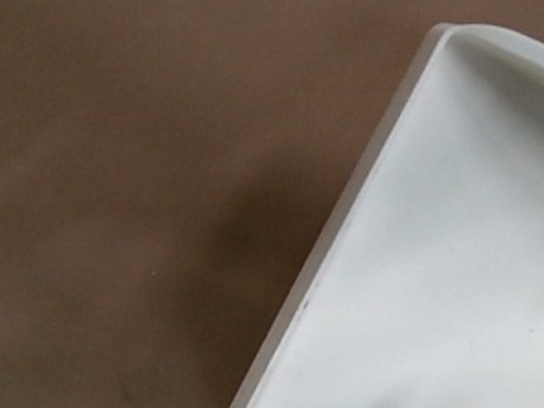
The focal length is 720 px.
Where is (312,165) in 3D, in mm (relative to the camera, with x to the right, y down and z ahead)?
(24, -22, 405)

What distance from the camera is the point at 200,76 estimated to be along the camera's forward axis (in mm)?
381

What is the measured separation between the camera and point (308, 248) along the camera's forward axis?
16.55 inches

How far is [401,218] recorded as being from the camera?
0.604 feet

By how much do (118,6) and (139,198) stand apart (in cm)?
10.1

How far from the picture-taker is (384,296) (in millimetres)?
191

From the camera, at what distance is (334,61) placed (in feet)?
1.27

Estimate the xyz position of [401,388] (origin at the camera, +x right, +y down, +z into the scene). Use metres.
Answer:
(0.037, 0.052, 0.201)

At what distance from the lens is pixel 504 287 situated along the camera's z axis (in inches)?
7.74

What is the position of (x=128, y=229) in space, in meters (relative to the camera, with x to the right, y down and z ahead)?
(-0.078, 0.014, 0.402)

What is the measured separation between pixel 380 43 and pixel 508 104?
21.8 cm

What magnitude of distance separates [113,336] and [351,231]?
10.68 inches

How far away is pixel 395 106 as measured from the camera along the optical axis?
0.18 m

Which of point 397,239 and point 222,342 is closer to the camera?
point 397,239

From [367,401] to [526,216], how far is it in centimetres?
6.8

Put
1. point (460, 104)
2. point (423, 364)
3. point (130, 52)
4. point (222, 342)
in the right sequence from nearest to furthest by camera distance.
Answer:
1. point (460, 104)
2. point (423, 364)
3. point (130, 52)
4. point (222, 342)

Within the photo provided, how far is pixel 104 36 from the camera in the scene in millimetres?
368

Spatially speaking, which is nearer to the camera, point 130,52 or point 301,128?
point 130,52

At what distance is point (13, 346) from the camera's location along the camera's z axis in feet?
1.36

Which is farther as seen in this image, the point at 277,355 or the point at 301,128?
the point at 301,128

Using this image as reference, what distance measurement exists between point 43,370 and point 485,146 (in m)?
0.32

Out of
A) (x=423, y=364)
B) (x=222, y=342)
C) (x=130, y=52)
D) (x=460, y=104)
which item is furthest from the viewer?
(x=222, y=342)

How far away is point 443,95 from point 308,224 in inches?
9.63
